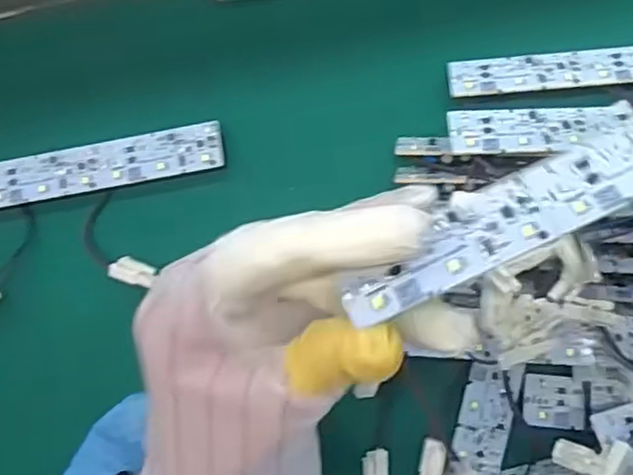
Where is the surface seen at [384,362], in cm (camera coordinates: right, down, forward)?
(1.8, 3.2, 17.6)

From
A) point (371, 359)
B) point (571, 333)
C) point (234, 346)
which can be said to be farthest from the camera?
point (571, 333)

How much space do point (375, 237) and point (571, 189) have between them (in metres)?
0.060

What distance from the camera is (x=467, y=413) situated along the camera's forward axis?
1.067 ft

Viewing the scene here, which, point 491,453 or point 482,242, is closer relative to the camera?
point 482,242

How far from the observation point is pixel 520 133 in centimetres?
30.2

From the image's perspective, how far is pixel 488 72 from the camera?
12.81 inches

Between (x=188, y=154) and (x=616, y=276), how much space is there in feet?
0.725

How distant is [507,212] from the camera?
0.194 m

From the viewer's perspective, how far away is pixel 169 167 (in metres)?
0.360

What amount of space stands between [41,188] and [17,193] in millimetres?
16

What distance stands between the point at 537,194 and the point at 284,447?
108mm

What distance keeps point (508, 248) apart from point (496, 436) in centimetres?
16.5

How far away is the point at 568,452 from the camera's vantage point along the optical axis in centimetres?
27.5

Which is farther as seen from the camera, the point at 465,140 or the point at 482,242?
the point at 465,140

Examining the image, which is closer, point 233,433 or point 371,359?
point 371,359

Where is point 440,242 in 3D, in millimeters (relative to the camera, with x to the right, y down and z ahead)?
(36, 1, 194)

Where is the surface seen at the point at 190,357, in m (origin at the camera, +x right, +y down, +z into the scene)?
(-0.036, 0.035, 0.206)

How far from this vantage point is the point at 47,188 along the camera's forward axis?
14.63 inches

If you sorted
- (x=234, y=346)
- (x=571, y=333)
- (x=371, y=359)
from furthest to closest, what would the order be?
(x=571, y=333) → (x=234, y=346) → (x=371, y=359)

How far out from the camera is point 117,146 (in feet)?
1.207

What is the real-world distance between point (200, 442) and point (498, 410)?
16.2 centimetres

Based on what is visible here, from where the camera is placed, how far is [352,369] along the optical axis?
0.177m
